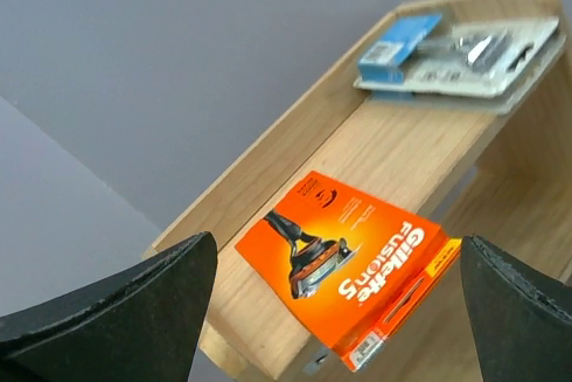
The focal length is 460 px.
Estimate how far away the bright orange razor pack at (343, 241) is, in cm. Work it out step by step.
True size: about 9.9 cm
Endpoints: (285, 305), (381, 200)
Apparent size = sqrt((381 - 285)^2 + (305 - 200)^2) = 142 px
Distance from the camera = focal length * true size / apparent size = 460 * 9.9 / 142 = 32.1 cm
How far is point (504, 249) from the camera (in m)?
0.552
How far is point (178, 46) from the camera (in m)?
0.562
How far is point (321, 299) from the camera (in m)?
0.293
